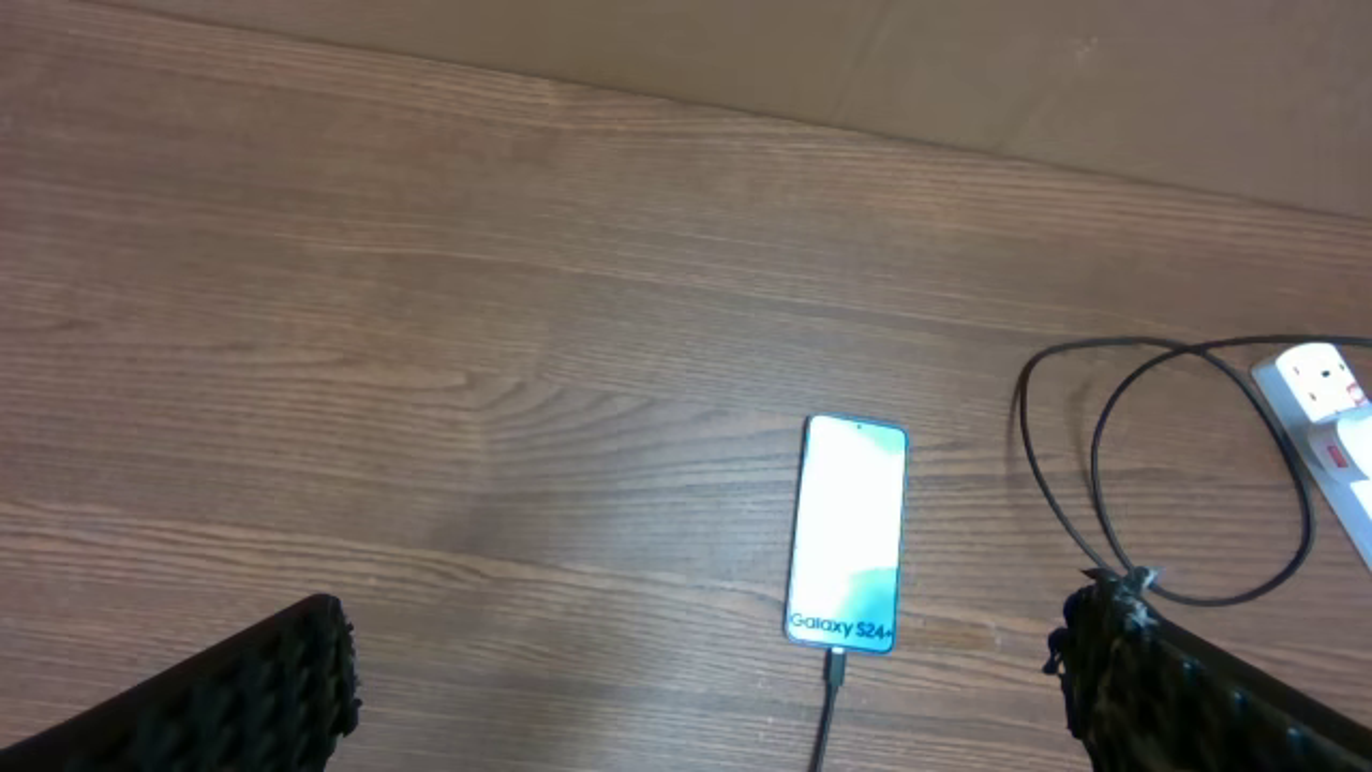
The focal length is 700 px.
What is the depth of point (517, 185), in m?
0.536
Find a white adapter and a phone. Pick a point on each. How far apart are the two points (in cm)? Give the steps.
White adapter: at (1308, 382), depth: about 53.1 cm
Phone: at (849, 502), depth: about 49.1 cm
Offset across the image: about 37.4 cm
Depth offset = 53.1 - 49.1 = 4.0 cm
Total distance = sqrt(offset across the image^2 + depth offset^2) = sqrt(37.4^2 + 4.0^2) = 37.6 cm
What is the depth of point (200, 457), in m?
0.456
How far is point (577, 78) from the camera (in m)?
0.565
